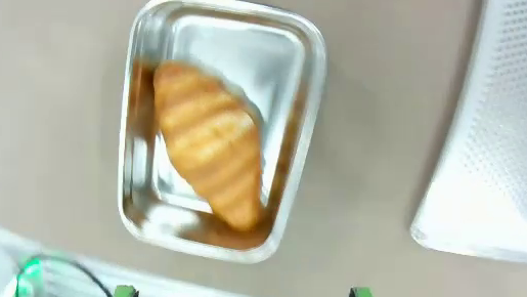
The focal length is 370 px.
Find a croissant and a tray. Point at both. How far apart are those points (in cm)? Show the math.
Croissant: pixel (212, 142), depth ≈ 26.2 cm
Tray: pixel (524, 132), depth ≈ 27.1 cm
Offset across the image ≈ 27.7 cm
Depth offset = 27.1 − 26.2 = 0.9 cm
Straight-line distance = √(offset across the image² + depth offset²) = √(27.7² + 0.9²) = 27.7 cm
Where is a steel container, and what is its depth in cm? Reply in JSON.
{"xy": [315, 42], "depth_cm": 21.0}
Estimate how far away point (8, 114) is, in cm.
31.7
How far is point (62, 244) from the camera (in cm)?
37.6
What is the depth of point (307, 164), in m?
0.309
